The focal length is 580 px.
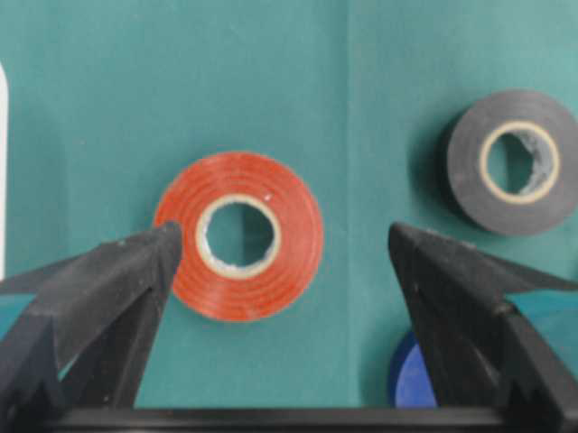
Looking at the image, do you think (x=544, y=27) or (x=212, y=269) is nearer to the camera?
(x=212, y=269)

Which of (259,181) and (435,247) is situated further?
(259,181)

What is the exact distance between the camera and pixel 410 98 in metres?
0.276

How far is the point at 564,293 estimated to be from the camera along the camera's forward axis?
0.330 feet

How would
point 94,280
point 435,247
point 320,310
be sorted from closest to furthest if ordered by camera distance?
point 94,280 → point 435,247 → point 320,310

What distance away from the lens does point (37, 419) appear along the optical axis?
0.293 feet

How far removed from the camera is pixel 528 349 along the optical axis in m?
0.088

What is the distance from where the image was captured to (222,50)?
0.272 metres

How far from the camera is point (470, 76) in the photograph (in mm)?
278

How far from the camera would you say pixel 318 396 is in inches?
10.73

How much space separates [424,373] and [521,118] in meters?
0.123

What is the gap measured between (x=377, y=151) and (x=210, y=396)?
140 millimetres

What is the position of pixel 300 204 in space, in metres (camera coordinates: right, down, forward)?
(0.009, -0.004, 0.254)

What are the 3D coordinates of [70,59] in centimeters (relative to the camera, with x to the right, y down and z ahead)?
(-9.8, -7.2, 26.8)

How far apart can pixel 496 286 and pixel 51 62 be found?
0.234 metres

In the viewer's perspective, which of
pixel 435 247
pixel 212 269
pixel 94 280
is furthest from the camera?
pixel 212 269

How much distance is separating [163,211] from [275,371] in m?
0.092

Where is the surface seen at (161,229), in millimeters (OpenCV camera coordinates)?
(-31, 5, 152)

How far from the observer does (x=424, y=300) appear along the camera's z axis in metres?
0.140

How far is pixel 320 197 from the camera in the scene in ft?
0.897

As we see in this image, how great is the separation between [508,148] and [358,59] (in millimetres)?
85

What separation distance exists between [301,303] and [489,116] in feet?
0.399
